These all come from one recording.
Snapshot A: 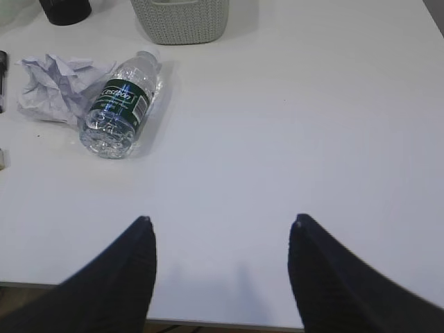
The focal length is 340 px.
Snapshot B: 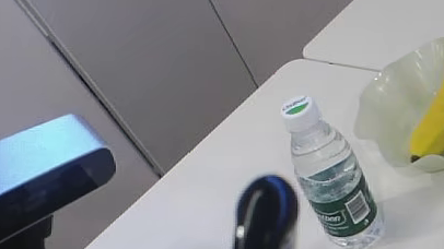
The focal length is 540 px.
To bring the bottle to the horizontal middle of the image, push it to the left.
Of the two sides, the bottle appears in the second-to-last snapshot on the left.
